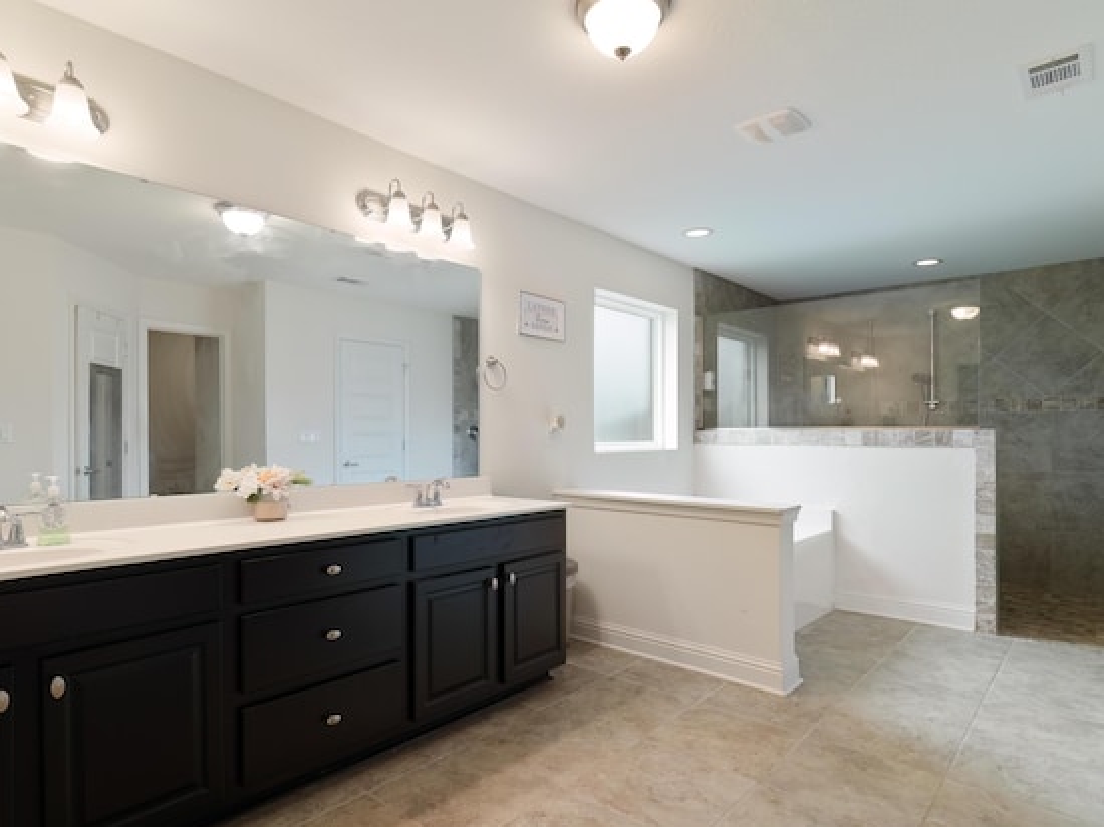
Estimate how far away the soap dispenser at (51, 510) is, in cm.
178.4
